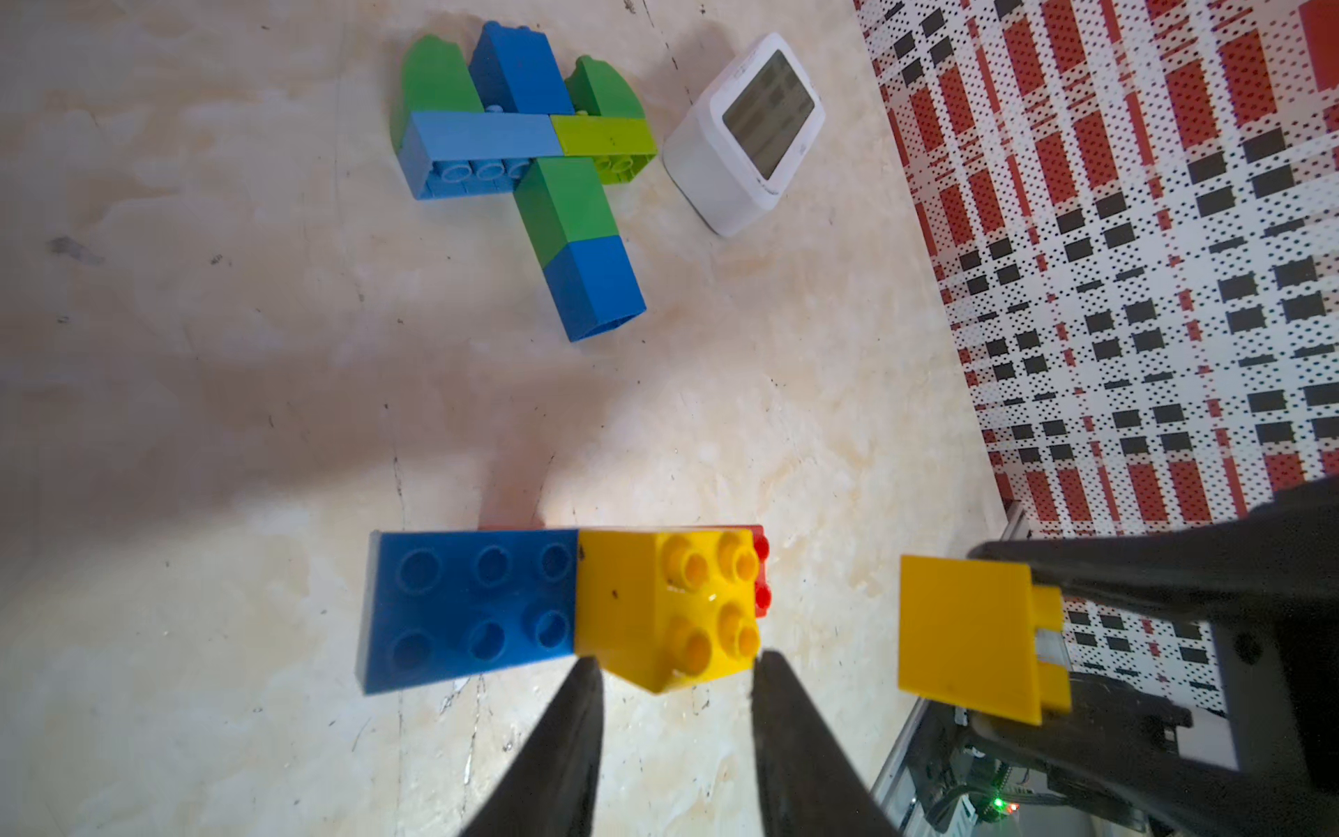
Ignoring perspective, the bigger of the square yellow brick at pixel column 667, row 626 and the white display at pixel column 741, row 141 is the white display.
the depth move for the square yellow brick at pixel column 667, row 626 to reach the white display at pixel column 741, row 141, relative to the camera, is farther
the on-screen vertical direction for getting the square yellow brick at pixel column 667, row 626 to the white display at pixel column 741, row 141 is up
